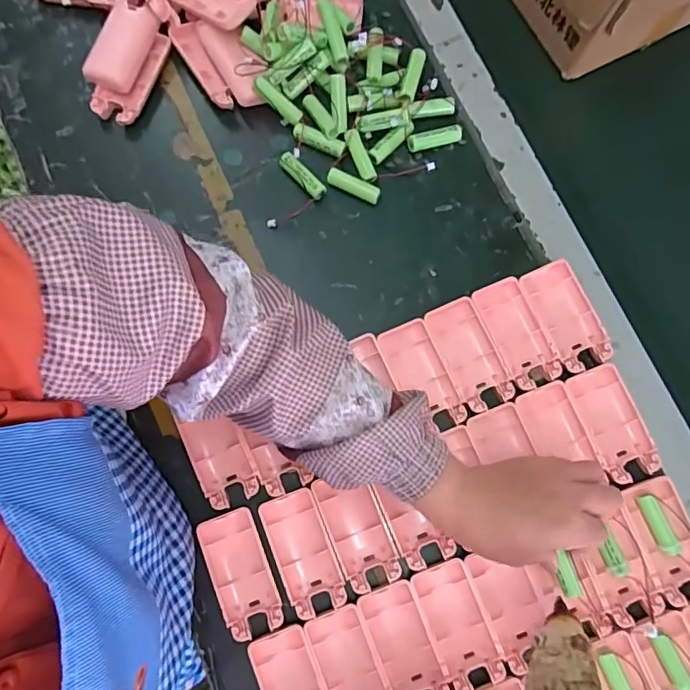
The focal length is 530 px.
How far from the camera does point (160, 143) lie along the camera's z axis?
505 mm

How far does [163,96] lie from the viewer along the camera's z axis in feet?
1.694

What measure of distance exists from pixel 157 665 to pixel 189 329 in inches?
7.19

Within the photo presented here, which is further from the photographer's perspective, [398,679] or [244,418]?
[398,679]

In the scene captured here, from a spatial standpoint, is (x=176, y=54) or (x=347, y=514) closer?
(x=347, y=514)

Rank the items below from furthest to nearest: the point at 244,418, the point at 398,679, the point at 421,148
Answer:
the point at 421,148
the point at 398,679
the point at 244,418

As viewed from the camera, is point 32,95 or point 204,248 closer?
point 204,248

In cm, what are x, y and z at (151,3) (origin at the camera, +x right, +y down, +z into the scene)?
(-17.5, -30.8, 49.1)

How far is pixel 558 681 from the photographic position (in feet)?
1.031

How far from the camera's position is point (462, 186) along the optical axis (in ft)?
1.627

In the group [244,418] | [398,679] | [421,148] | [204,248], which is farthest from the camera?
[421,148]

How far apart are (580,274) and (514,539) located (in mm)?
255

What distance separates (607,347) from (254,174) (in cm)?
34.7

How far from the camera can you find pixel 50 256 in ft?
0.746

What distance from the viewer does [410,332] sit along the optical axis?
1.488ft

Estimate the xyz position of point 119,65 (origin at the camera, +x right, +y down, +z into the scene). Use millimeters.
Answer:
(-208, -257, 498)

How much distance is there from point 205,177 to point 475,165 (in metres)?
0.252

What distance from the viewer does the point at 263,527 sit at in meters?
0.413

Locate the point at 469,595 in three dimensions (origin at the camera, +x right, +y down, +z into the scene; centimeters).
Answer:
(9.8, 19.7, 40.6)

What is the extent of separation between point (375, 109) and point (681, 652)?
1.693 feet

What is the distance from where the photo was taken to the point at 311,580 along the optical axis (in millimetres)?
415

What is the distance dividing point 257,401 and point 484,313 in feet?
0.764

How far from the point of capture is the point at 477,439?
430mm
